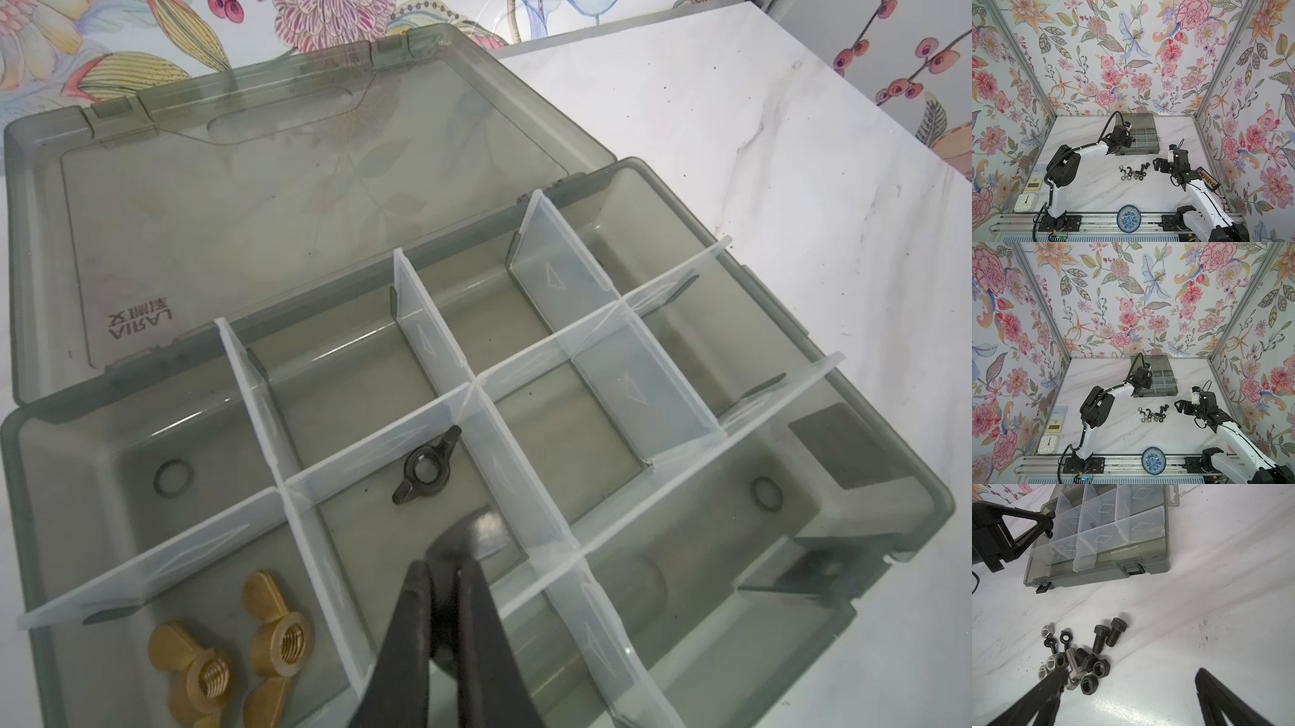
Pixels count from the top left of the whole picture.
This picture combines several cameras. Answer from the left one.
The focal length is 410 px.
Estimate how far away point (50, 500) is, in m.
0.14
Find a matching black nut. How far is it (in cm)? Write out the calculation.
Pixel: (420, 469)
Edge pixels: (405, 457), (449, 474)
Apparent size = √((449 - 405)² + (474 - 457)²) = 47 px
Real size ≈ 2.1 cm
Depth = focal length · real size / apparent size = 410 · 2.1 / 47 = 18.3 cm
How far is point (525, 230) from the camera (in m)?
0.21
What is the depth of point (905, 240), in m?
0.29
